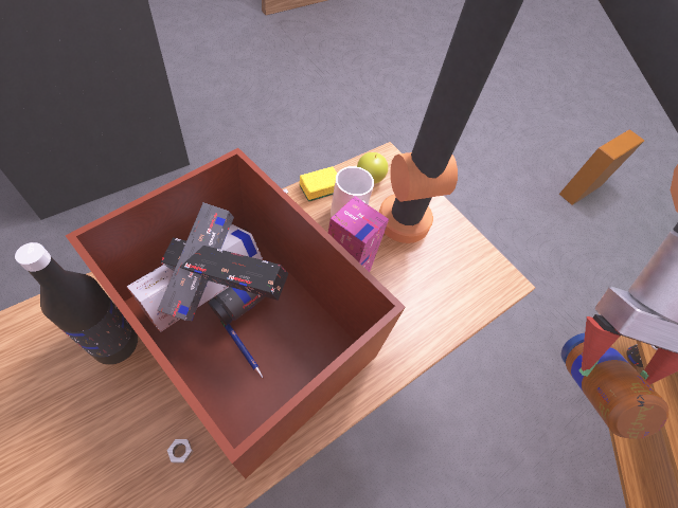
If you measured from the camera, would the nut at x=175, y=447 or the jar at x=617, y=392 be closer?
the jar
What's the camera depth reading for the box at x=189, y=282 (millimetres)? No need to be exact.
about 650mm
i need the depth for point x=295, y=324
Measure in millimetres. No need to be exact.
about 798mm
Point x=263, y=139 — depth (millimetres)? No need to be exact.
about 1941mm
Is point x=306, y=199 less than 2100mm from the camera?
yes
